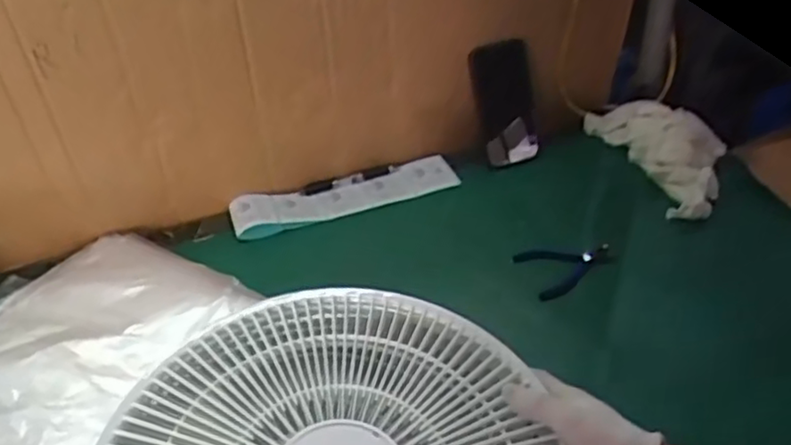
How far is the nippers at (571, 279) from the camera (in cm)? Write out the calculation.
Edges: (512, 259), (608, 250)
True span ~ 11.4 cm
Apparent span = sqrt((608 - 512)**2 + (259 - 250)**2) = 96 px
Focal length ~ 690 px
Depth = focal length * true span / apparent span = 690 * 11.4 / 96 = 81.9 cm
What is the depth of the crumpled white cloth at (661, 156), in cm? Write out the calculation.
Edges: (609, 111), (709, 216)
True span ~ 19.1 cm
Apparent span = sqrt((709 - 609)**2 + (216 - 111)**2) = 145 px
Depth = focal length * true span / apparent span = 690 * 19.1 / 145 = 90.9 cm
